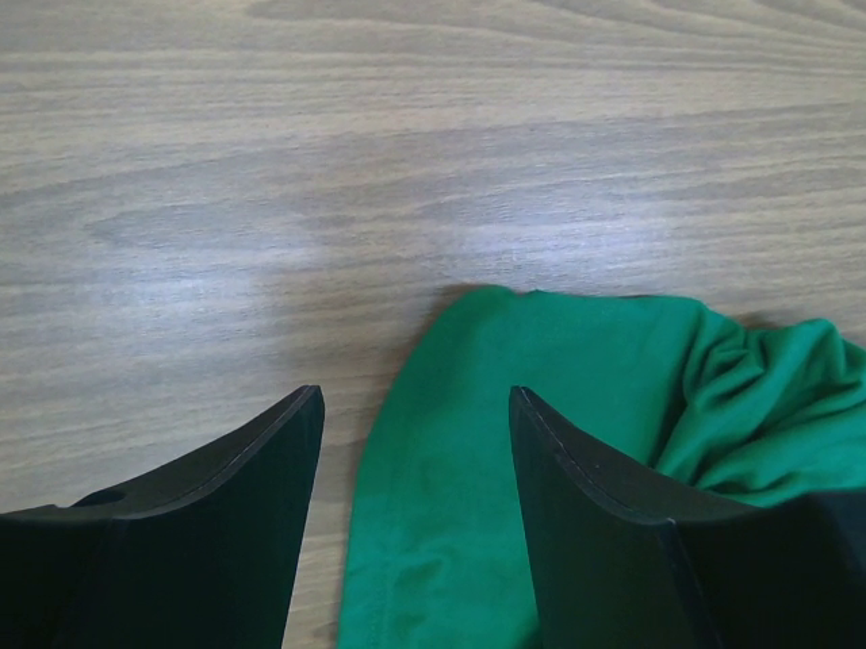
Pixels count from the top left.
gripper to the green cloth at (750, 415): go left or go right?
right
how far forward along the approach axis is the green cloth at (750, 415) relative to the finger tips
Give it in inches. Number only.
0.8
